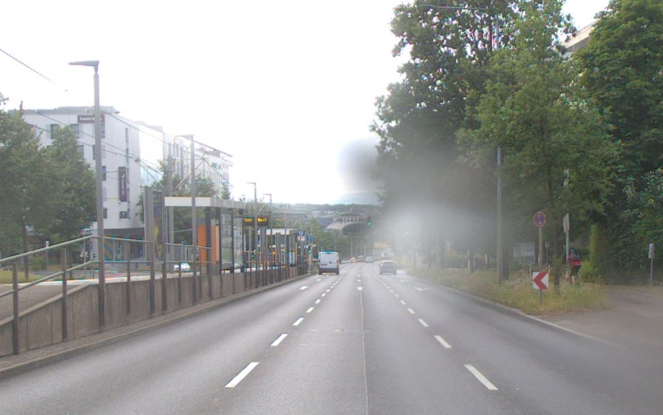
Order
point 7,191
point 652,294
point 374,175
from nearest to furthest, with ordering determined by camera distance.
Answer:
point 652,294 → point 7,191 → point 374,175

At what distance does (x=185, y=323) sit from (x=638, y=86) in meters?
26.3

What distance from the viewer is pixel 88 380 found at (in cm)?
1239

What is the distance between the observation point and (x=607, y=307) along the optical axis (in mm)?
29921

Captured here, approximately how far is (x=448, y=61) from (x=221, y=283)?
41.4 feet

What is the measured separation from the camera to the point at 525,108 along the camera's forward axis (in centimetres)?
3068

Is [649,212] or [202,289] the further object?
[649,212]

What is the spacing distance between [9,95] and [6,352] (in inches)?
2288

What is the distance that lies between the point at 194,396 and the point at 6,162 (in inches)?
2449

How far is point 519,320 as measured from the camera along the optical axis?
2527 cm

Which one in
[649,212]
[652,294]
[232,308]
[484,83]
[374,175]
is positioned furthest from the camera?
[374,175]

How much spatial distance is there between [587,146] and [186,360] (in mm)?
20911

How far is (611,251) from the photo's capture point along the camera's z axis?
45414mm

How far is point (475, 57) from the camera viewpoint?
44.0 m

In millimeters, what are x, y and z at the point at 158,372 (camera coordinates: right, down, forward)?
(-2436, 2215, 13334)

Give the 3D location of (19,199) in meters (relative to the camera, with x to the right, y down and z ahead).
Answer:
(-22.02, -0.53, 68.07)

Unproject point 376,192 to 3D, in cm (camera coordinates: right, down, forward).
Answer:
(356, -108, 7368)

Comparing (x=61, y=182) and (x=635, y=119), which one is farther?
(x=61, y=182)

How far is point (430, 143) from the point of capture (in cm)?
4444

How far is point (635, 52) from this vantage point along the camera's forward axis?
42942 mm

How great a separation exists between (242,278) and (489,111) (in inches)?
626

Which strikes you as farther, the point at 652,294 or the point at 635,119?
the point at 635,119

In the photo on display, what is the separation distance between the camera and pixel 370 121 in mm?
42689
